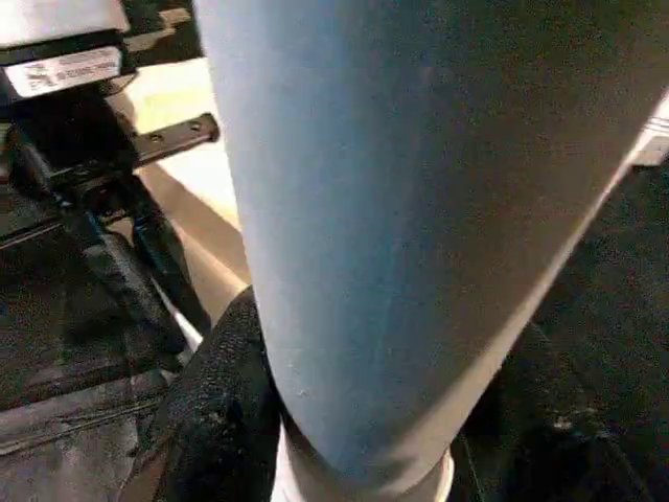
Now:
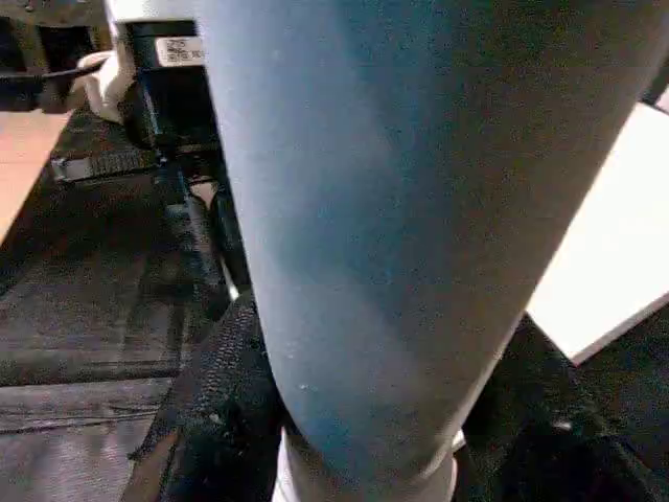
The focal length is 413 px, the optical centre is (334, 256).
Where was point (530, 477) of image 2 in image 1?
on the gripper
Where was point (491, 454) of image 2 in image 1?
on the gripper
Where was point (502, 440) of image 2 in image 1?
on the gripper
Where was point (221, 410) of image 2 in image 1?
on the gripper
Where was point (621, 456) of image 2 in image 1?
on the gripper
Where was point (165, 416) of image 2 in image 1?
on the gripper
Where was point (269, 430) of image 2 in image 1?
on the gripper
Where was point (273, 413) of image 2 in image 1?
on the gripper
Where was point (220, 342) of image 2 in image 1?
on the gripper
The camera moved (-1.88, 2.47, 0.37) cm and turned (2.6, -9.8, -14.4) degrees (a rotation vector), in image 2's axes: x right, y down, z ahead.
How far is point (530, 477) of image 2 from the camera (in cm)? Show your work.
Same point in image 1: it moves with the camera, so can't triangulate
Depth by eye ≈ 6.6 cm
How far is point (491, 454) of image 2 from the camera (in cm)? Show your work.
Same point in image 1: it moves with the camera, so can't triangulate
Depth by eye ≈ 7.5 cm
